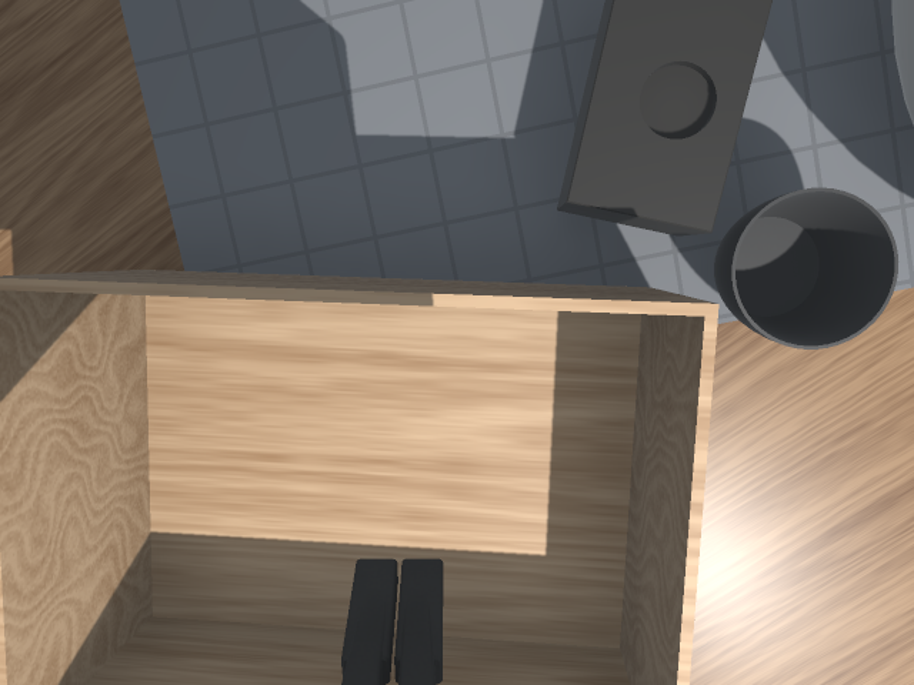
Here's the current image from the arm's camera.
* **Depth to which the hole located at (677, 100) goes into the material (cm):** 0.5 cm
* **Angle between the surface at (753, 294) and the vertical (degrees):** 90 deg
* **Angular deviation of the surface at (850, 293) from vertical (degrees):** 8 deg
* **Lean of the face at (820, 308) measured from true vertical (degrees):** 12 deg
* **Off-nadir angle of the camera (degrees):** 8 deg
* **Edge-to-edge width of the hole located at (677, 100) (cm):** 2.3 cm
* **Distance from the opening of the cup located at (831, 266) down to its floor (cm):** 4.0 cm
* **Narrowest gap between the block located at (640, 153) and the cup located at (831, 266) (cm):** 0.8 cm
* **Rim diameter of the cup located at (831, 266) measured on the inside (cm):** 4.8 cm
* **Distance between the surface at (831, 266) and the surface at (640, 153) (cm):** 8.7 cm
